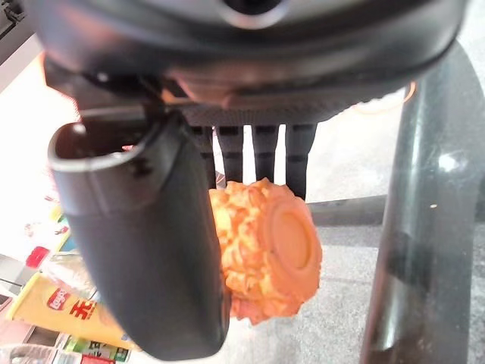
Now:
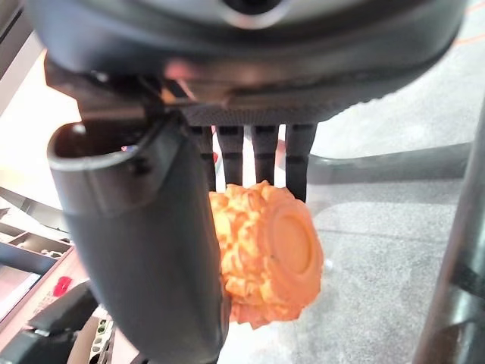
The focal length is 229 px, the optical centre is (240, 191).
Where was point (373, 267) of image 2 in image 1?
[331, 313]
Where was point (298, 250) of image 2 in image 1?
moved
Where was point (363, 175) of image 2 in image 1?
[317, 219]
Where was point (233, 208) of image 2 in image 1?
moved
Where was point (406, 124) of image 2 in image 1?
[350, 174]
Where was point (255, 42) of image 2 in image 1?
on the gripper
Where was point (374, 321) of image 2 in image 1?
out of view
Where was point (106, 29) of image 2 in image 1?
on the gripper
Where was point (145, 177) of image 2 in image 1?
on the gripper
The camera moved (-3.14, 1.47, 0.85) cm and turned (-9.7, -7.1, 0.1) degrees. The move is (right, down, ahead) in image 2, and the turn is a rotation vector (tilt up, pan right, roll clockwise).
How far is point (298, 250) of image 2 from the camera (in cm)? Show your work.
In image 1: it moved, so can't triangulate
Depth ≈ 12.2 cm
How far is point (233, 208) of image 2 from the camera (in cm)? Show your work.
In image 1: it moved, so can't triangulate
Depth ≈ 12.0 cm
